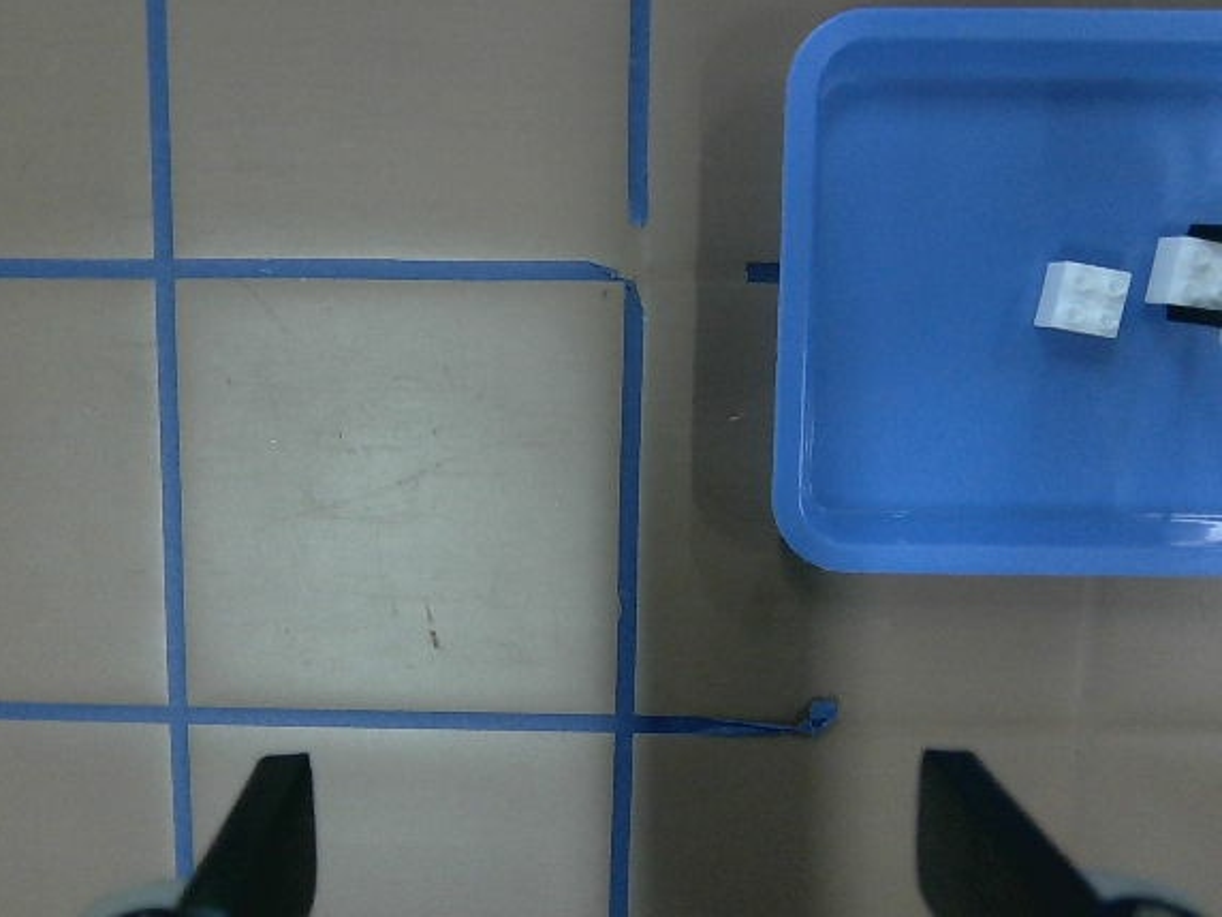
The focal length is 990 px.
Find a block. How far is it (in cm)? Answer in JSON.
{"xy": [1082, 296], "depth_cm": 47.6}
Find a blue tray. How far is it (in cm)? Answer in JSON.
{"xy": [973, 146], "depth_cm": 48.8}
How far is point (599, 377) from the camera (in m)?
0.510
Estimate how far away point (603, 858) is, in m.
0.541
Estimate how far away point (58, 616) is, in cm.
53.3
